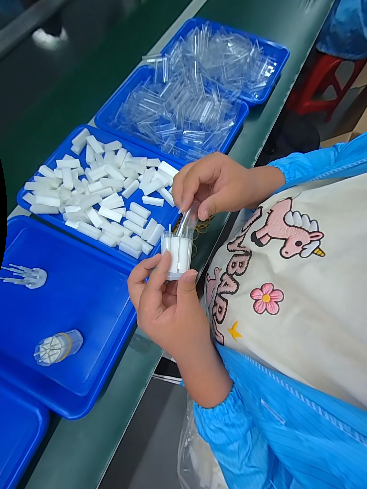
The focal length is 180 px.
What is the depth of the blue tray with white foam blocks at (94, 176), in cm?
39.4
